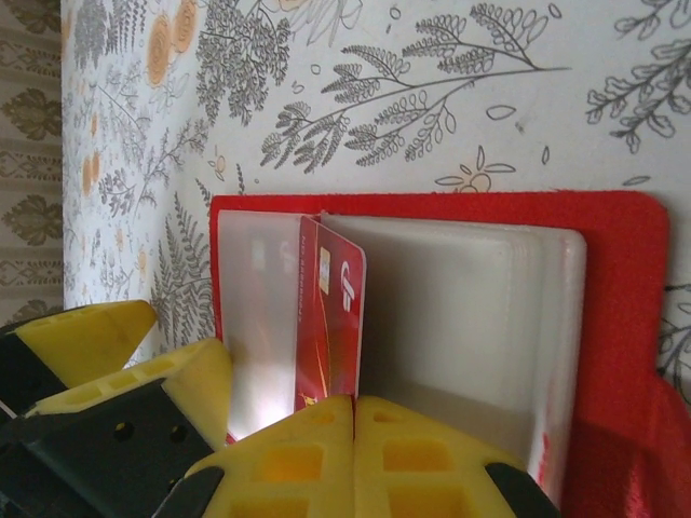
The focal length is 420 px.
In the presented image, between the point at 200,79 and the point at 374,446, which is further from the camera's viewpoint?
the point at 200,79

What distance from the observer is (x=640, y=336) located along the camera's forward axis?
0.069 metres

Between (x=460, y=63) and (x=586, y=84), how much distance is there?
0.098ft

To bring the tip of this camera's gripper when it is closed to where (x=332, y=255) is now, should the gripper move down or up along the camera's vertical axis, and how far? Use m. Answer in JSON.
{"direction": "up", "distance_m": 0.036}

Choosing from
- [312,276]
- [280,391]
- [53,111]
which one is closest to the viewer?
[312,276]

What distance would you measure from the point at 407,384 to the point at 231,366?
0.095m

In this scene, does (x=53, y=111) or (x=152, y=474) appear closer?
(x=152, y=474)

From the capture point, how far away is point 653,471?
68mm

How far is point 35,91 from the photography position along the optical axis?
0.558 meters

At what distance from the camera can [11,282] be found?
54.7 cm

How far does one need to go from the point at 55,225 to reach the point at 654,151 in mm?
683

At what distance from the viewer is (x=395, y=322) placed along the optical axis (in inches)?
4.09

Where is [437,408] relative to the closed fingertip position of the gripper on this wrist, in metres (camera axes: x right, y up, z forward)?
(0.019, 0.001, 0.002)

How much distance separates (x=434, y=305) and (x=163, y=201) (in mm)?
202

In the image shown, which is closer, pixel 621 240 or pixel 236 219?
pixel 621 240

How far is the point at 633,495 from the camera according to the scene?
7.0cm

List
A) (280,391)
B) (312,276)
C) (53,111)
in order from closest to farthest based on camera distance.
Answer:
(312,276), (280,391), (53,111)

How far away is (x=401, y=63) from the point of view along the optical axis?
11.0cm

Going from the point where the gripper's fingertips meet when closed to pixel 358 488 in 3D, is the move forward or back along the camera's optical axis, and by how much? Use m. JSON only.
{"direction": "back", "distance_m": 0.035}

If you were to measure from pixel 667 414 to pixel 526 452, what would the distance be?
25 millimetres

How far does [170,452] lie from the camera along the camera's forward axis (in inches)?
5.27

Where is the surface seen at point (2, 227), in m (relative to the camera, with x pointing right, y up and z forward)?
(-0.448, 0.041, 0.540)

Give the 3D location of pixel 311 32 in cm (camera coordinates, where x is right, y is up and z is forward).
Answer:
(-1.2, 7.4, 13.8)

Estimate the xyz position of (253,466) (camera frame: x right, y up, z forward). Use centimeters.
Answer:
(-1.5, -3.2, 6.5)

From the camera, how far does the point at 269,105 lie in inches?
6.22

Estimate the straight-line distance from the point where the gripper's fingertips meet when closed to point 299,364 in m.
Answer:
0.044
